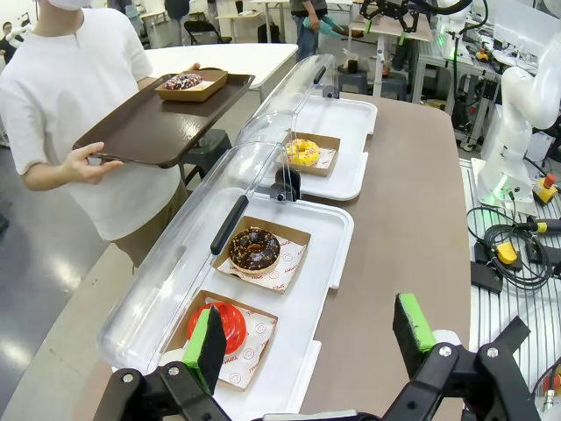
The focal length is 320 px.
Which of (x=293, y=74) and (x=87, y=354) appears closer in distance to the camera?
(x=293, y=74)

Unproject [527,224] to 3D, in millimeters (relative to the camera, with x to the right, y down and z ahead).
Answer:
(725, 27, 730)

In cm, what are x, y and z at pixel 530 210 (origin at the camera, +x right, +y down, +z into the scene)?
(80.6, -1.6, 79.3)

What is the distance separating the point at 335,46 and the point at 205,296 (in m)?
3.904

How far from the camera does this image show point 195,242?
39.8cm

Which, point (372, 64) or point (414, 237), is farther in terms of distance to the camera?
point (372, 64)

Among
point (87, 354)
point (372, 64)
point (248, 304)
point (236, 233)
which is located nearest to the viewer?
point (248, 304)

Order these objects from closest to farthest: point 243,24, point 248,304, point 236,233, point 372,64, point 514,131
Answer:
point 248,304, point 236,233, point 514,131, point 372,64, point 243,24

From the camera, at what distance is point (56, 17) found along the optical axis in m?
0.427

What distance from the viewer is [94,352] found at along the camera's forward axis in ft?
4.279

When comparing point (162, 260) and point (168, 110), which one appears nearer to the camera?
point (162, 260)

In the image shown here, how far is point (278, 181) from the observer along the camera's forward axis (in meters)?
0.638

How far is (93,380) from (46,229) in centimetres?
207.6

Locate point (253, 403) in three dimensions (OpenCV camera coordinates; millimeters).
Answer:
(-37, 270, 399)

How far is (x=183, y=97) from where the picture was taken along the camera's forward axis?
0.602 m

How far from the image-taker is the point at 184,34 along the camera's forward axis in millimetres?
3827

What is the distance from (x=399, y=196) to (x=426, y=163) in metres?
0.164

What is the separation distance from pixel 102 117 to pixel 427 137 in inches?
33.61

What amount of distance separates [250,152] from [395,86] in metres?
2.197

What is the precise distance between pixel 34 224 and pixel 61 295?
2.818 ft

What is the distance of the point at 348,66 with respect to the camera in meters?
2.401

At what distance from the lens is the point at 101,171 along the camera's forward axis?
1.672 ft

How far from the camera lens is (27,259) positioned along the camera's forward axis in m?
1.733
